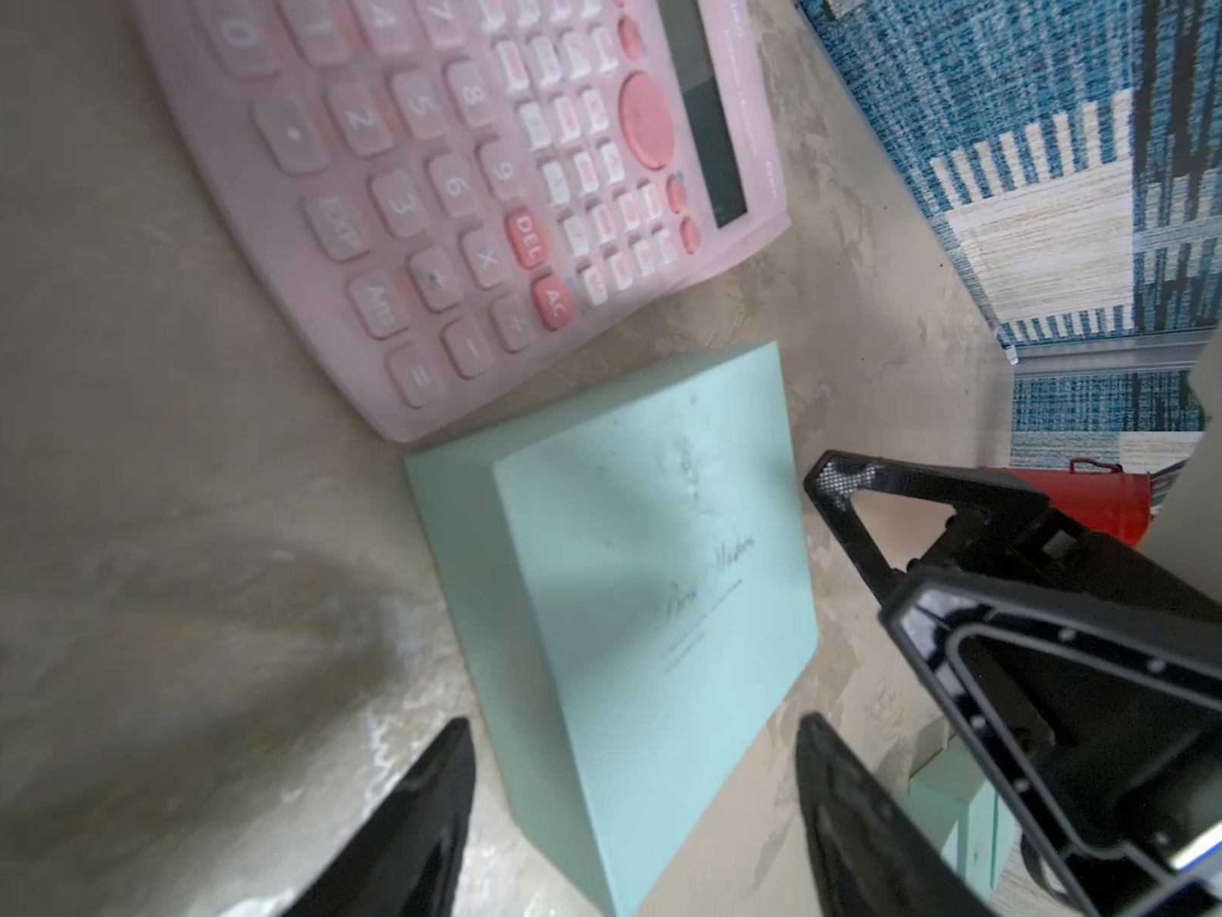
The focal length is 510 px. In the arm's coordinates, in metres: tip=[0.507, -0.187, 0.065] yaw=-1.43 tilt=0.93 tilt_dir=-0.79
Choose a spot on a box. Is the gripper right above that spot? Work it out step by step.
Box: pixel (644, 556)
Going straight down, the gripper lands at: (627, 728)
Error right in the picture ≈ 0.003 m
Error up in the picture ≈ 0.031 m
Picture right, in the arm's axes = (cos(yaw), sin(yaw)) = (cos(-1.43), sin(-1.43)) = (0.140, -0.990)
Picture up, in the arm's axes = (-sin(yaw), cos(yaw)) = (0.990, 0.140)
Move = error right * picture right + error up * picture up = 0.003 * (0.140, -0.990) + 0.031 * (0.990, 0.140) = (0.031, 0.001) m
Target = tip + move = (0.507, -0.187) + (0.031, 0.001) = (0.538, -0.186) m
Distance to move = sqrt(0.031^2 + 0.001^2) = 0.031 m
Lined up (within 0.02 m)? 0.031 >= 0.02, so no
